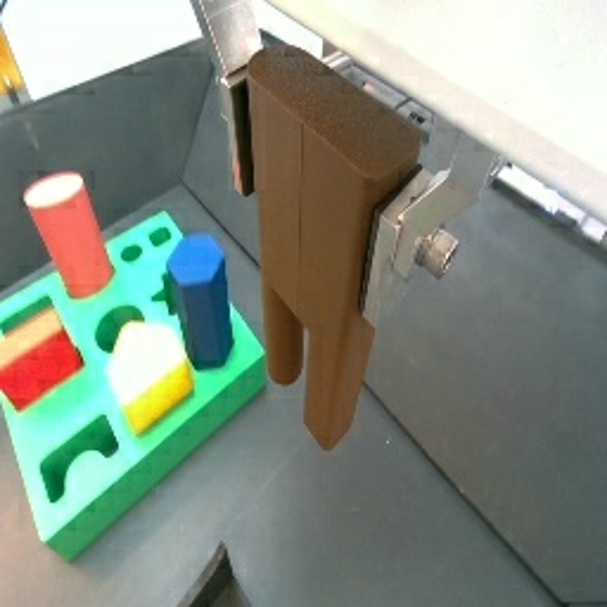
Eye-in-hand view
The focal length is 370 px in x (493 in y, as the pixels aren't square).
Which is at less depth: pixel (143, 190) or pixel (494, 323)?
A. pixel (143, 190)
B. pixel (494, 323)
B
Need depth of pixel (190, 513) from the camera.
A. 0.363 metres
B. 0.786 metres
A
Could you tell me how far apart pixel (143, 190) and pixel (190, 513) really are?
A. 0.386 metres
B. 0.609 metres
A
Between pixel (79, 240) and pixel (290, 565), how far is it?
A. 0.326 metres
B. 0.763 metres
C. 0.499 metres
A
Could you estimate how far pixel (79, 240) is from the camera?
A. 0.847 metres
B. 0.081 metres
C. 0.177 metres
D. 0.388 metres
D
